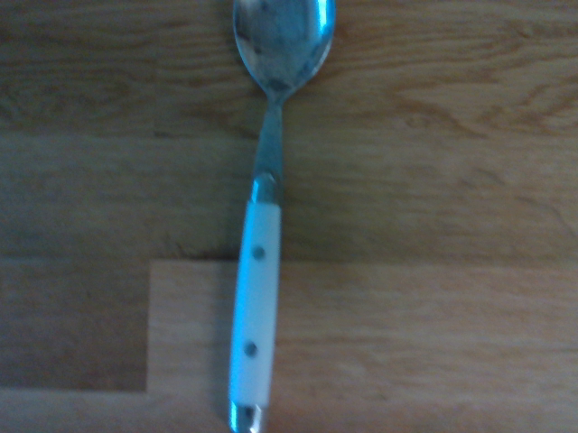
(1) Has the surface at (228, 112) got more than 10cm of space between it and the camera?
Solution: Yep
(2) How long would a straight line from the surface at (17, 321) to the white riveted handle near (258, 289) be?
Solution: 11cm
